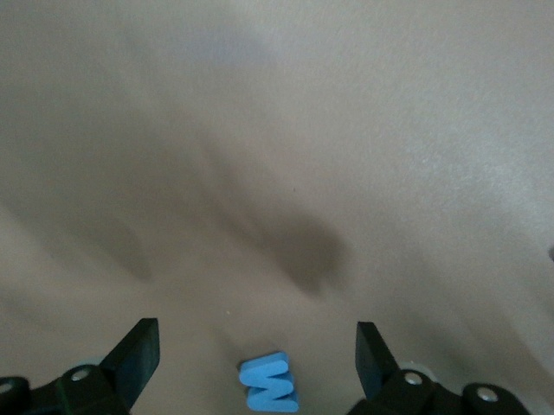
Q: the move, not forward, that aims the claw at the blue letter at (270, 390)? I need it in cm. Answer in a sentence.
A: For the TCP to aim directly at the blue letter at (270, 390), the required in-plane correction is 0.5 cm to the right and 5.2 cm down.
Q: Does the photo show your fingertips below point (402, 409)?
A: No.
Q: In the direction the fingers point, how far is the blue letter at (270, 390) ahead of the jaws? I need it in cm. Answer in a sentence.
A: For the fingertips to be even with the blue letter at (270, 390), the arm must advance 3.7 cm.
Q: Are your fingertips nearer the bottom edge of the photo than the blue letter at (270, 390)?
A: No.
